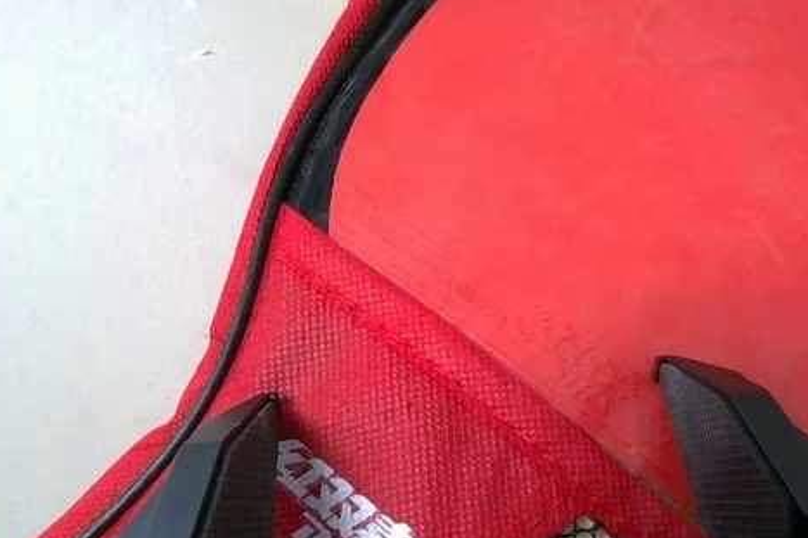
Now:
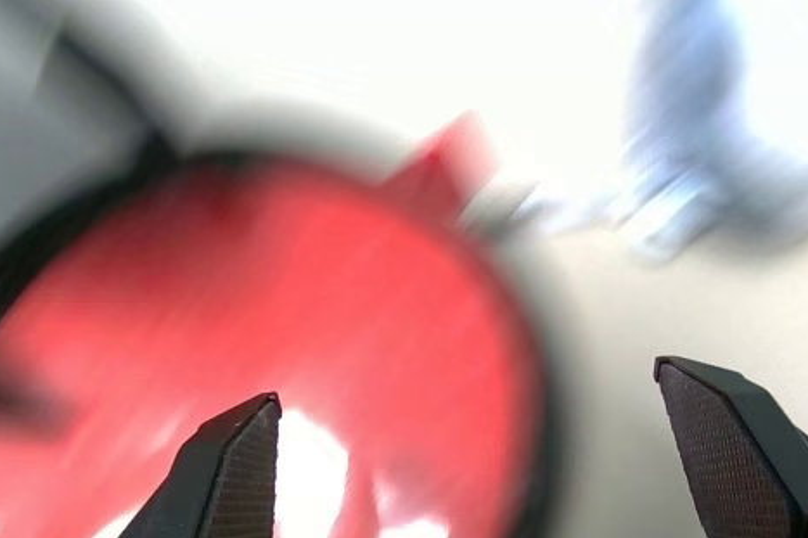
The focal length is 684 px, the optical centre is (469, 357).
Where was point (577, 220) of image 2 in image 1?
out of view
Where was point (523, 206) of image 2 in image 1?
out of view
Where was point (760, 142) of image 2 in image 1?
out of view
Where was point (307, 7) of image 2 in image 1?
out of view
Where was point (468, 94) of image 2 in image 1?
out of view
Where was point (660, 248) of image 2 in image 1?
out of view
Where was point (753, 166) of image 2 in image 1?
out of view
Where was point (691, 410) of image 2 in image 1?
on the gripper
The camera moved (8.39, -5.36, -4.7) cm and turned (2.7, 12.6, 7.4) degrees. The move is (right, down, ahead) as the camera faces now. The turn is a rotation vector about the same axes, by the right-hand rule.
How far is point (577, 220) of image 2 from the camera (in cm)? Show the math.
In image 1: out of view, so can't triangulate
Estimated depth ≈ 22.3 cm
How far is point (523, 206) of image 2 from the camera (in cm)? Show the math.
In image 1: out of view, so can't triangulate
Estimated depth ≈ 22.3 cm
